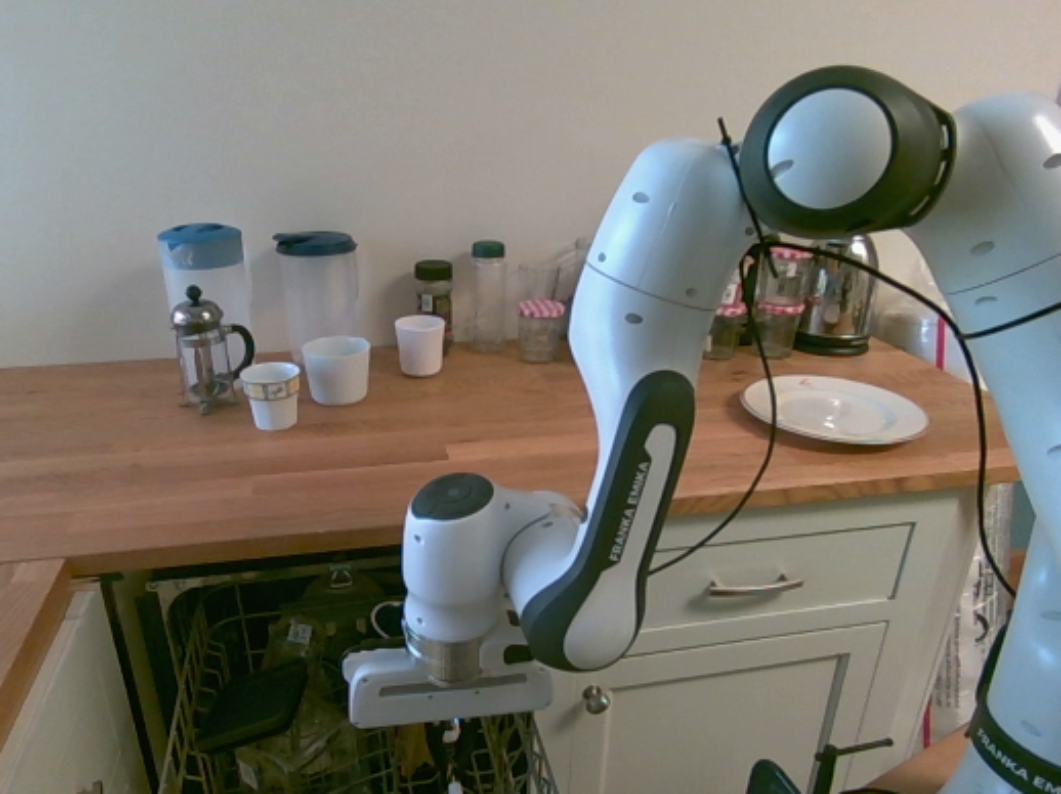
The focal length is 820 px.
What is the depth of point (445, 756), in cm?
83.1
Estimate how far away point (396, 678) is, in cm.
76.3
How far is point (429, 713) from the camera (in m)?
0.790
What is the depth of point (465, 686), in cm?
78.4
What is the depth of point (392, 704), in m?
0.778
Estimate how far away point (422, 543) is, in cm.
68.5
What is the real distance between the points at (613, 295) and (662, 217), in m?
0.065
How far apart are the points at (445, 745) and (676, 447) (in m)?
0.413
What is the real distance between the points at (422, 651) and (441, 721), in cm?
11.5
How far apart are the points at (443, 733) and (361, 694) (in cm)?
10.5
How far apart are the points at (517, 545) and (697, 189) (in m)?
0.323
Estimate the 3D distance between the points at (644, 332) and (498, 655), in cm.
32.8
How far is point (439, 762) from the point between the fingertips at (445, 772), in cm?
3.2
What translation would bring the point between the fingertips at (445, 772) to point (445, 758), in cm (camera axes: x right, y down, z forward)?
0.1, -2.5, -2.6
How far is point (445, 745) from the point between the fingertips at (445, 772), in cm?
5.3
